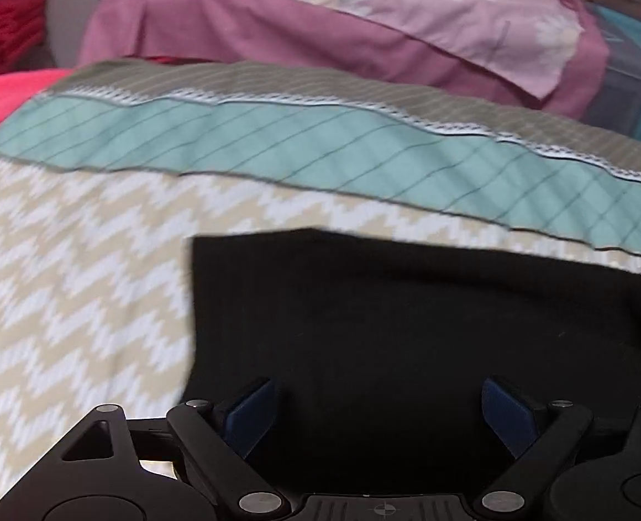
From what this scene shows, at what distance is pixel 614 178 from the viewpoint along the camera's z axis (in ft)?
0.919

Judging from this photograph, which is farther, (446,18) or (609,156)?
(446,18)

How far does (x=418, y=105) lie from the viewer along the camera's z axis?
0.320 m

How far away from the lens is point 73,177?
10.80 inches

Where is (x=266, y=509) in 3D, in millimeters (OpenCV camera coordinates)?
(-11, 42, 61)

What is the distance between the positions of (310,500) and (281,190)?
0.222m

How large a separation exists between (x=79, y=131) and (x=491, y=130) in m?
0.348

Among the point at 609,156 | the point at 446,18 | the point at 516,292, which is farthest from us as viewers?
the point at 446,18

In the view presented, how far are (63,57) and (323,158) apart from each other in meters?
1.690

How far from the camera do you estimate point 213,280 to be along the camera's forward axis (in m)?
0.218

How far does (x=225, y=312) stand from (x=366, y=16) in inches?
25.03

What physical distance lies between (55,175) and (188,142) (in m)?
0.117

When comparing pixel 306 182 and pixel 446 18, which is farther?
pixel 446 18

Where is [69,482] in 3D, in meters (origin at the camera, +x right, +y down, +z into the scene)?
(-0.050, 0.041, 0.060)

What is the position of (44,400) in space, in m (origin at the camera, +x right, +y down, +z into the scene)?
(-0.165, 0.077, 0.190)

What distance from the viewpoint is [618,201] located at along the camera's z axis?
267 mm

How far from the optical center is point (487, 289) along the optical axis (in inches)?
8.42

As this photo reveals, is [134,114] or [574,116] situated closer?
[134,114]

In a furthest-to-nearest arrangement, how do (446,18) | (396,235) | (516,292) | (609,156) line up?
1. (446,18)
2. (609,156)
3. (396,235)
4. (516,292)

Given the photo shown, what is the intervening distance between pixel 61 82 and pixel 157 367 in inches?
13.09

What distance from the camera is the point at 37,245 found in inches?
9.56

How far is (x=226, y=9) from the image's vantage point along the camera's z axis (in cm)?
65.8

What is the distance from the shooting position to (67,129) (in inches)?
11.84
